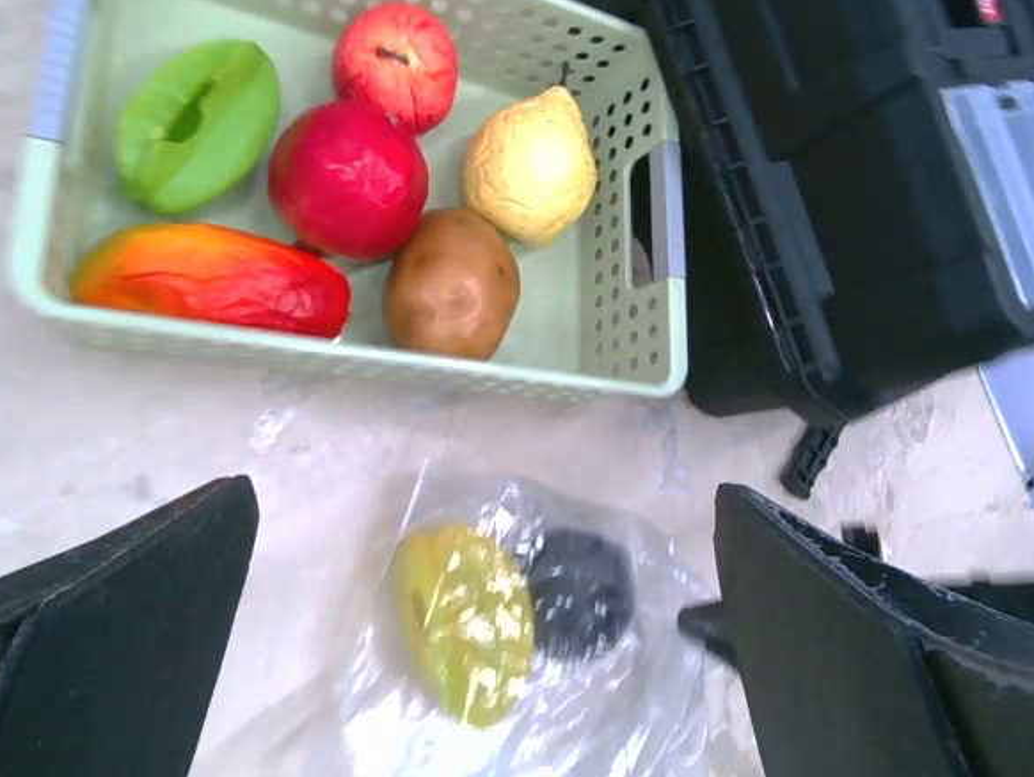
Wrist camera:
In the camera's frame, moving the yellow pear seen at x=532, y=166 to where the bag seen at x=539, y=722 is takes 0 cm right, 29 cm down and 1 cm forward.
In this shot, the vertical image direction of the pale green basket seen at x=628, y=322 with respect to the bag seen at x=539, y=722 is up.
